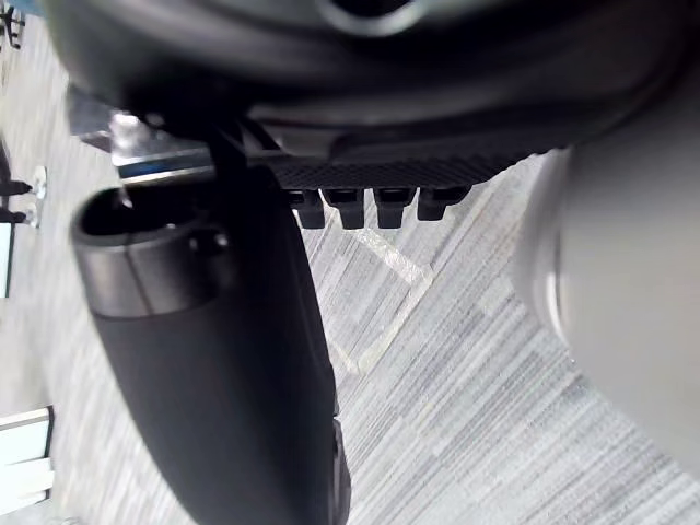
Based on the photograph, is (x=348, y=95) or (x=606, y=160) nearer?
(x=348, y=95)

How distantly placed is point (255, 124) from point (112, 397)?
2.06 m

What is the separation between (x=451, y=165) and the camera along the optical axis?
69 millimetres

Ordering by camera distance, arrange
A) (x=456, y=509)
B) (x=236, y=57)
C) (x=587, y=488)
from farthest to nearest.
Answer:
1. (x=456, y=509)
2. (x=587, y=488)
3. (x=236, y=57)

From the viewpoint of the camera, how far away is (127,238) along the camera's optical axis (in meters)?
0.04

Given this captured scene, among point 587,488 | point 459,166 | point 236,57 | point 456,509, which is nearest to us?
point 236,57

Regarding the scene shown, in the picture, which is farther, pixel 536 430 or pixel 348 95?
pixel 536 430

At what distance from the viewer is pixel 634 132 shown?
0.225 feet

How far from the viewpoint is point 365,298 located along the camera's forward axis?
0.73 metres

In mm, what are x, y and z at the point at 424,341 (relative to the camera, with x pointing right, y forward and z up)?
(135, 647, -146)

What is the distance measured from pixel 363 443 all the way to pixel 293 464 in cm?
76.4

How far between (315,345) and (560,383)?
57.2 centimetres

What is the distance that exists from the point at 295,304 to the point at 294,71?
38 mm

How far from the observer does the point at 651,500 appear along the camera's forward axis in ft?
1.45

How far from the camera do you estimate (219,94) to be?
4.6 cm

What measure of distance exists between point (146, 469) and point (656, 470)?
1.71m

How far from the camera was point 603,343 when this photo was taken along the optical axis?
8.6 centimetres

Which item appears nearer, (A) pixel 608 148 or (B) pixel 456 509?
(A) pixel 608 148

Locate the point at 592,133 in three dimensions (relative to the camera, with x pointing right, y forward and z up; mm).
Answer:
(40, 55, 23)

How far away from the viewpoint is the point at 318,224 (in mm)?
137

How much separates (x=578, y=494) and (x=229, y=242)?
26.41 inches

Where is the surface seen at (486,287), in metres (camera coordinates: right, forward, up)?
(0.227, 0.574, -0.034)

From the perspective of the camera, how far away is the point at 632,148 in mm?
70
